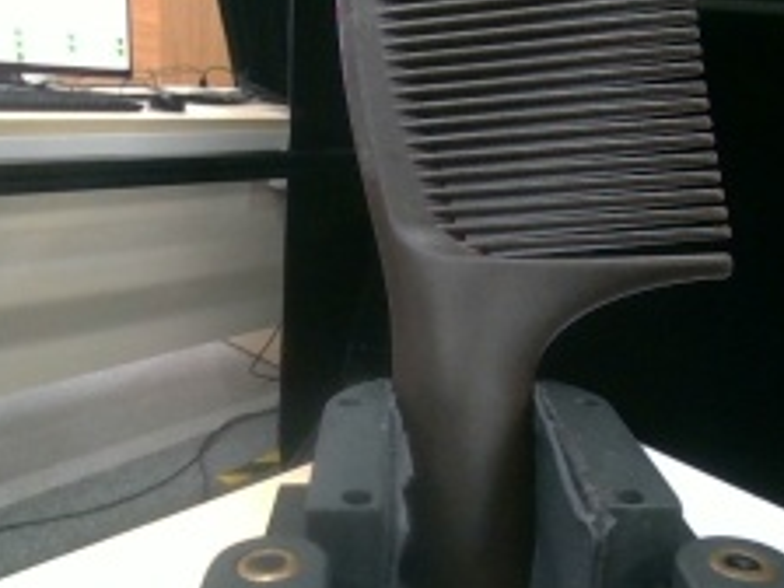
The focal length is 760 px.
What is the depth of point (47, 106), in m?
1.305
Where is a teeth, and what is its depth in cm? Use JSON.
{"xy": [544, 71], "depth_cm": 9.1}
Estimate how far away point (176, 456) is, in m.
1.742
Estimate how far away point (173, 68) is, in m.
1.809
